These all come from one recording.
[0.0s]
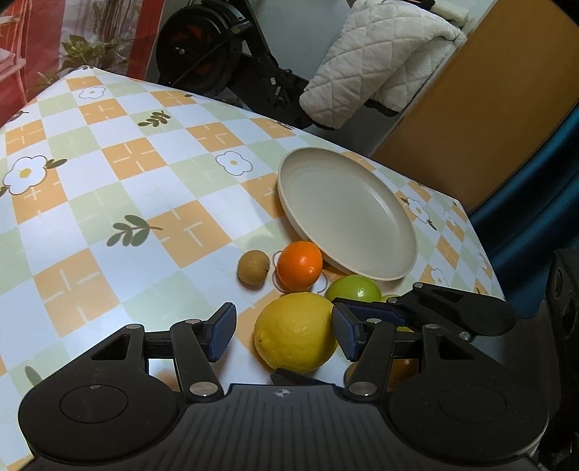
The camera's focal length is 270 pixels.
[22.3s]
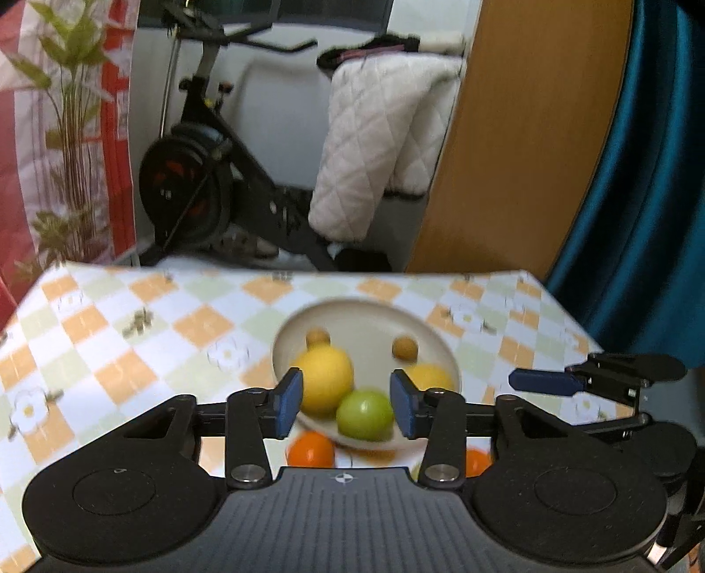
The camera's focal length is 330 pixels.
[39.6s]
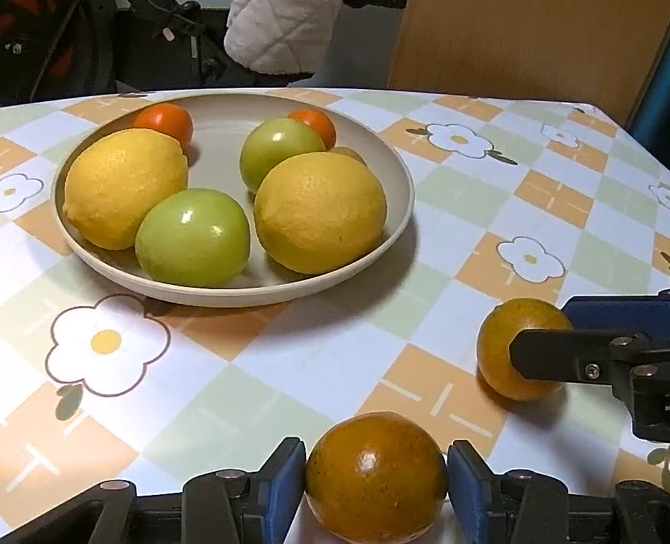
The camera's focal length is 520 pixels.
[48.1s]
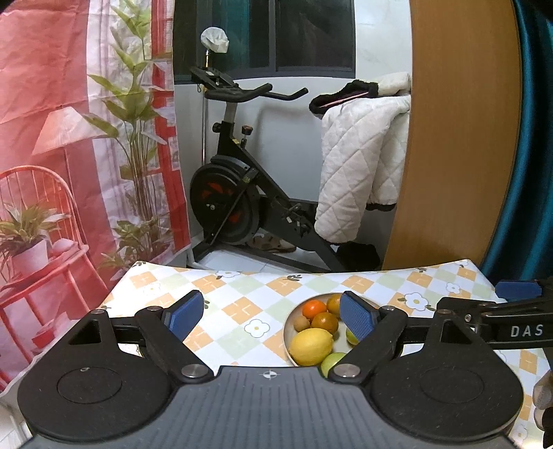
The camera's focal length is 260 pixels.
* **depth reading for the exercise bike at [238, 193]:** 124.5 cm
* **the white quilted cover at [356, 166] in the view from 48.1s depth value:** 76.2 cm
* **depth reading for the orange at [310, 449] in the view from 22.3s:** 22.6 cm
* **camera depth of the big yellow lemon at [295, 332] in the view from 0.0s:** 14.7 cm
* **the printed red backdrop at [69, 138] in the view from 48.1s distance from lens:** 58.3 cm
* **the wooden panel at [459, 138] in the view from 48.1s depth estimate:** 47.9 cm
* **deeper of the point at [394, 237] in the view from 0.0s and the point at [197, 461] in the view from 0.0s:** the point at [394, 237] in the view from 0.0s
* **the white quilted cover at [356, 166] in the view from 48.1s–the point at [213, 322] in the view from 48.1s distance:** 61.6 cm
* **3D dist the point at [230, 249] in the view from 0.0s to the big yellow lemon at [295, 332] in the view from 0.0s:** 10.9 cm
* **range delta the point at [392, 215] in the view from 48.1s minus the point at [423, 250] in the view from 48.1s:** 56.6 cm
